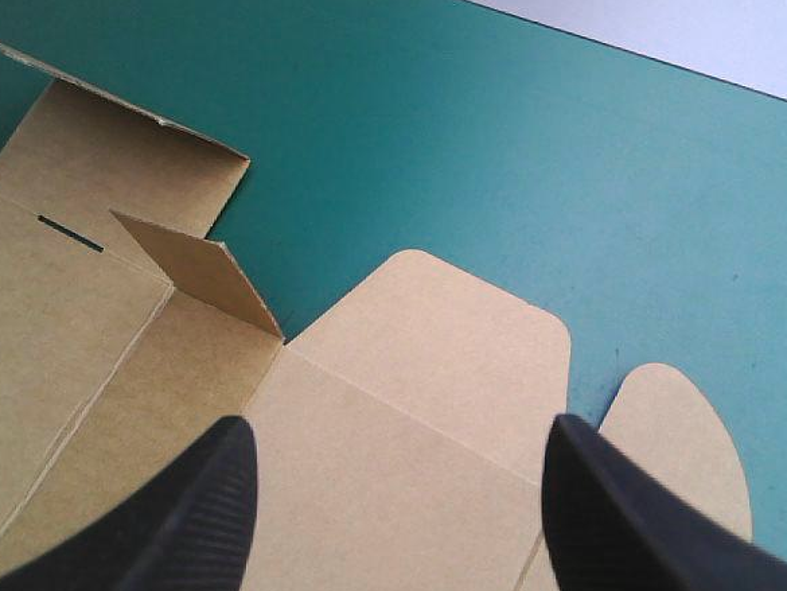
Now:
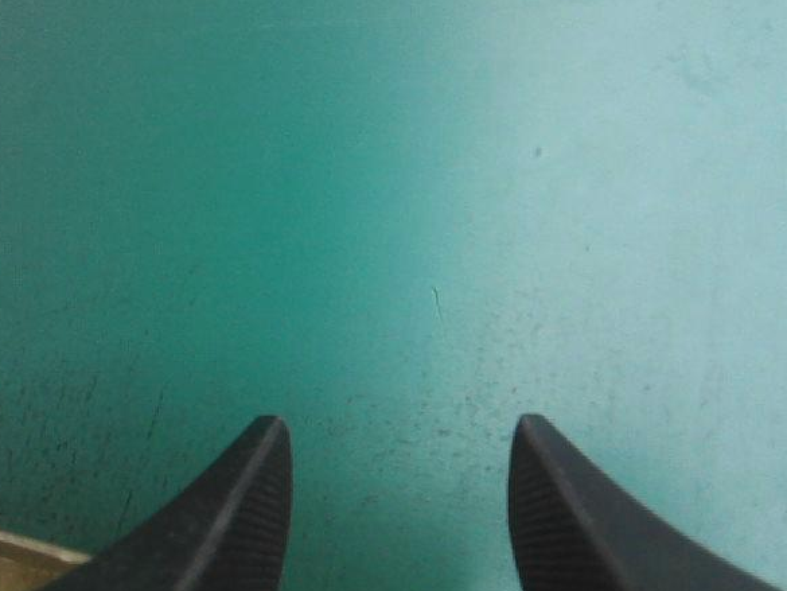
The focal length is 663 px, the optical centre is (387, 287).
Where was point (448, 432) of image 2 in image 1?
hidden
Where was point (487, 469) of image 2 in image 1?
hidden
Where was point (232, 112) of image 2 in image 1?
[471, 142]
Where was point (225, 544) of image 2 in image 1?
on the gripper
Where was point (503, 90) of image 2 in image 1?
[711, 217]
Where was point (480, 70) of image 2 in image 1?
[696, 194]
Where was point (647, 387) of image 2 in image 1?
[770, 488]
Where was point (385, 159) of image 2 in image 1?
[597, 232]
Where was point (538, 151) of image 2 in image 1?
[728, 275]
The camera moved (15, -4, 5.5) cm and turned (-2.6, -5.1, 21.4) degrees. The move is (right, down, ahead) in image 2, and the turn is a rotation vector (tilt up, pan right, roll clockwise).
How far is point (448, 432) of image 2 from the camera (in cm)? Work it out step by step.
In image 1: hidden, so can't triangulate
Depth: about 31.7 cm
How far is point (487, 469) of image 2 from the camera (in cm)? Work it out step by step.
In image 1: hidden, so can't triangulate
Depth: about 30.7 cm
